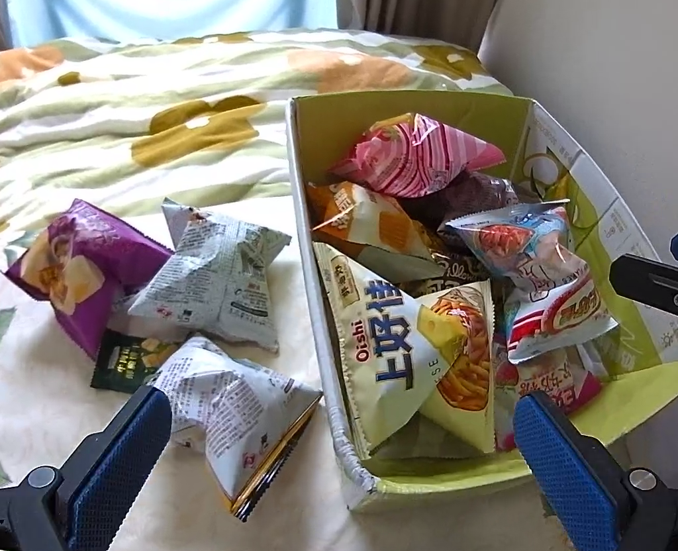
Input: Please tell me the depth of the spot at (210, 22) as seen from the camera.
Output: Approximately 48.8 inches
Input: Please tell me the depth of the spot at (416, 451) as seen from the camera.
Output: Approximately 10.3 inches
Input: Please tell me the depth of the spot at (229, 142) as seen from the camera.
Output: Approximately 30.1 inches
Input: Please tell me the depth of the spot at (258, 423) as seen from the camera.
Output: Approximately 9.2 inches
Input: Please tell me the depth of the spot at (192, 394) as seen from the camera.
Output: Approximately 9.0 inches
Input: Please tell me the depth of the spot at (352, 321) as seen from the camera.
Output: Approximately 8.5 inches
